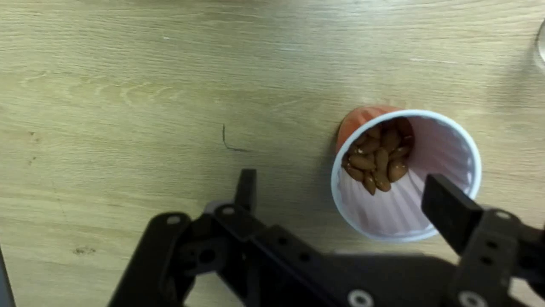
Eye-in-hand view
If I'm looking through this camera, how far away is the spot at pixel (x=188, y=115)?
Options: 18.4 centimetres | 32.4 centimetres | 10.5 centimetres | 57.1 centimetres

32.4 centimetres

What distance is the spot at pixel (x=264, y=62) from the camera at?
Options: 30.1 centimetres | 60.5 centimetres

30.1 centimetres

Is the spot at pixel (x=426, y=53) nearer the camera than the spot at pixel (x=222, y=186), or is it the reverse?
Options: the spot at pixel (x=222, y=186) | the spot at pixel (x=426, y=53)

the spot at pixel (x=426, y=53)

